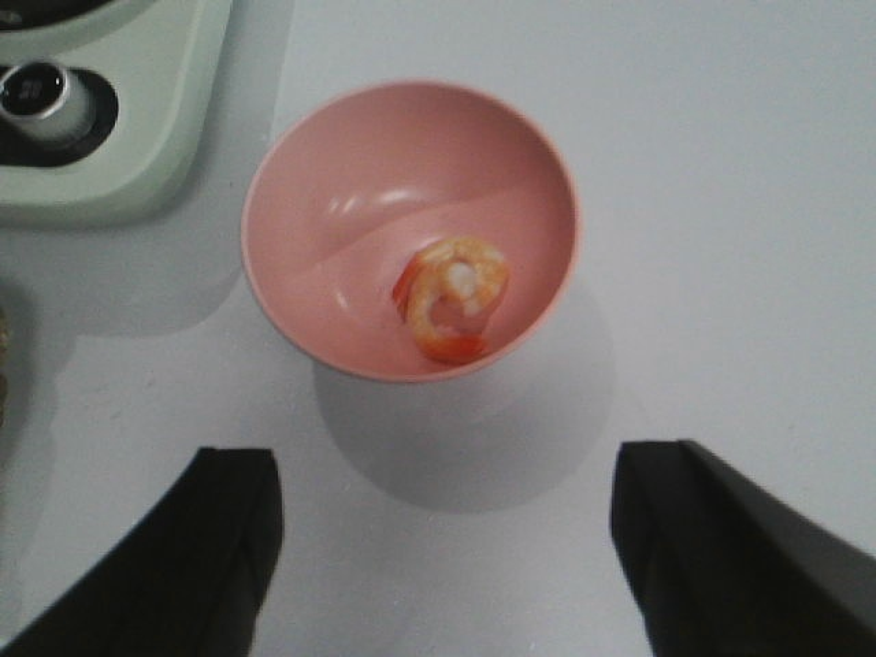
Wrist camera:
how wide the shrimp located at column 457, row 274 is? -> 5 centimetres
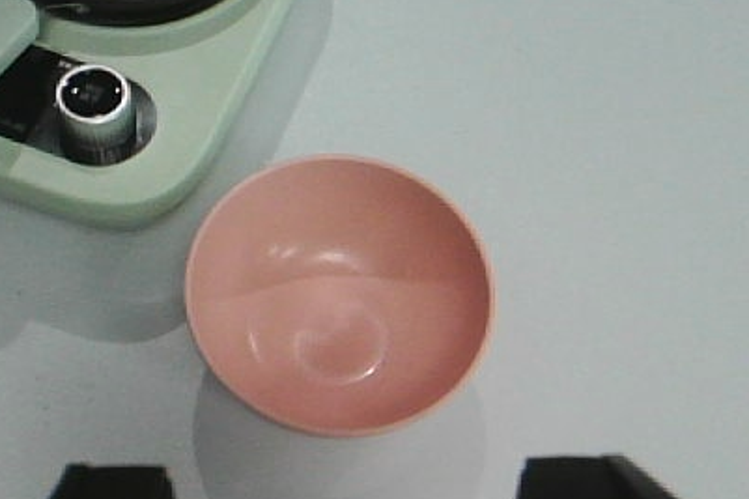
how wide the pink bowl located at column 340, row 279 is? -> 14 centimetres
